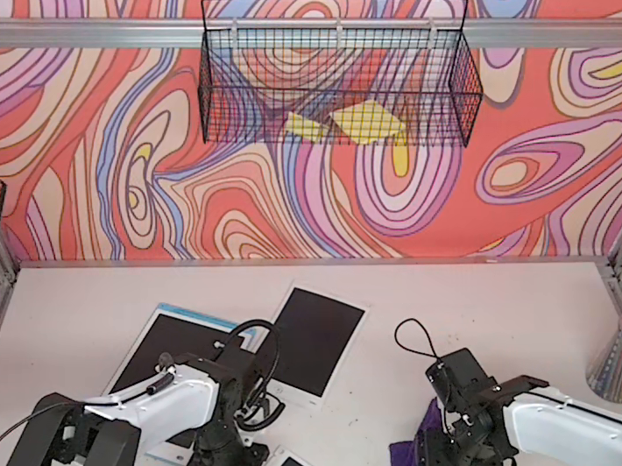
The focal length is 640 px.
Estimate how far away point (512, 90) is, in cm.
101.5
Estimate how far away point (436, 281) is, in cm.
120.0
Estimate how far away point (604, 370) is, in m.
1.013
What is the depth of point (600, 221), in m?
1.211
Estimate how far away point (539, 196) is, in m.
1.159
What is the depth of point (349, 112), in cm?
91.9
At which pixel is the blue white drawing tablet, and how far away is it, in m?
(189, 334), 1.127 m
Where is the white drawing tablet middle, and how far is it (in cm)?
(312, 331), 113.4 cm
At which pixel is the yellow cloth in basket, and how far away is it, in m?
(367, 122), 0.926 m
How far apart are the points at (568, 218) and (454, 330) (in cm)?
32.3
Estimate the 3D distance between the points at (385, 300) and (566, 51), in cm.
48.5
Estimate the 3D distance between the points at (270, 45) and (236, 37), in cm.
4.9
